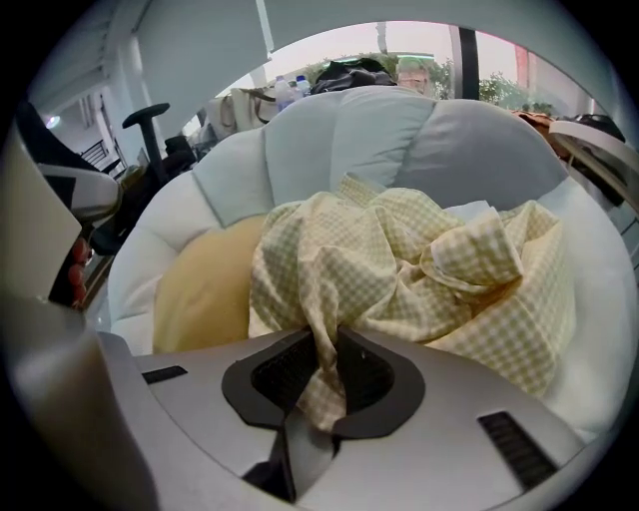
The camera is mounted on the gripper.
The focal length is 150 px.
**Question:** Is the yellow gingham garment at [419, 269] or the point at [340, 150] the nearer one?
**Answer:** yellow gingham garment at [419, 269]

**Question:** So how far away from us is the point at [246, 174] in this picture? (in cm) A rough figure will do.
**Answer:** 33

**Question:** Find the distance between the point at [292, 119] and the camera. (in cm) A rough figure will do.
**Answer:** 32

**Question:** Work out how far the point at [388, 226] is from the camera's viewpoint. (in cm) A rough figure will do.
**Answer:** 12

**Question:** Compute the depth of the point at [233, 193] in camera coordinates. (in cm) A rough figure will do.
**Answer:** 31

**Question:** which of the point at [300, 199] and the point at [410, 278] does the camera see from farther away
**Answer:** point at [300, 199]

